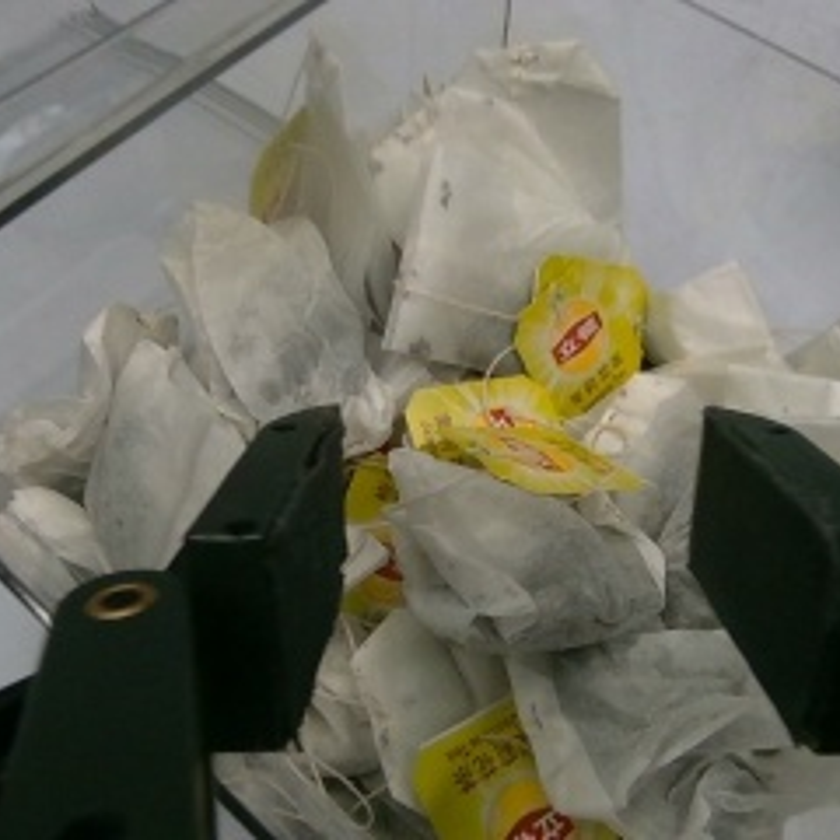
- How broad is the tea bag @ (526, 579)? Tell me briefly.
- Just about 2.4 cm.
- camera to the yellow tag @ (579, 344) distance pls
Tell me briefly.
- About 16.3 cm from the camera.
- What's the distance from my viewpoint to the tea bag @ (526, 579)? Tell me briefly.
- Around 11.5 cm.
